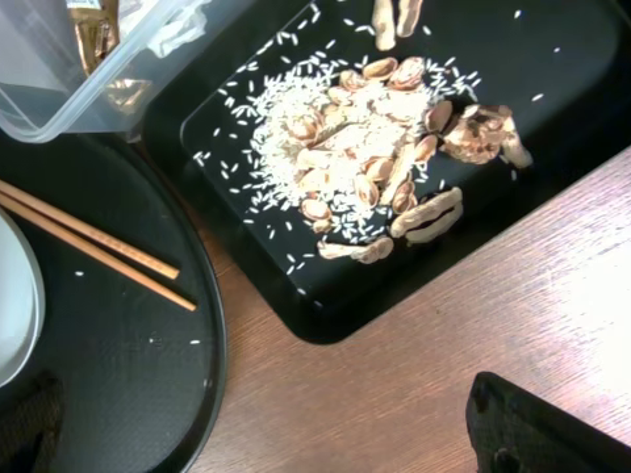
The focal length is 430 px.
* **the black tray at (x=604, y=80) observed depth (mm):** 245
* **L/R of the black tray at (x=604, y=80) w.r.t. gripper:** right
